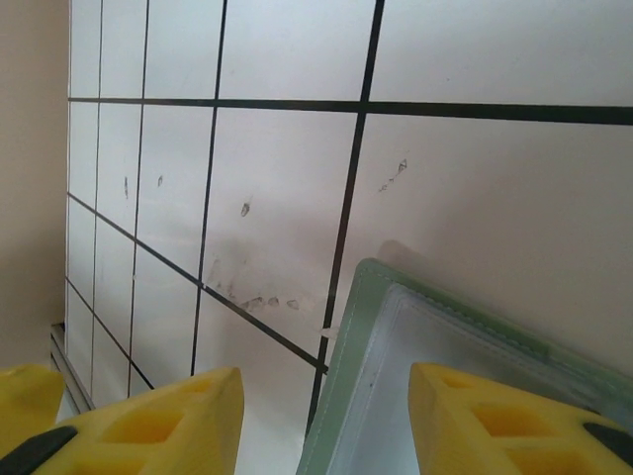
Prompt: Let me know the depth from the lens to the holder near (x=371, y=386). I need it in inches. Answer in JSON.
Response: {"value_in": 5.3}

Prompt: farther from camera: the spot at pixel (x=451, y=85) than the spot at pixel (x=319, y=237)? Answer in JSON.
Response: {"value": false}

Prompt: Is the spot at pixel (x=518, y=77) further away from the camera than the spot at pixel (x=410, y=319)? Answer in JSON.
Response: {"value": false}

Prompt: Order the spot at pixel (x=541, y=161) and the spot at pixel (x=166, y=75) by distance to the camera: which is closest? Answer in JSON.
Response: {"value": "spot at pixel (x=541, y=161)"}

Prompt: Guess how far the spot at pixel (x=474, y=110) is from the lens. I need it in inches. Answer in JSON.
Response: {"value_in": 4.2}

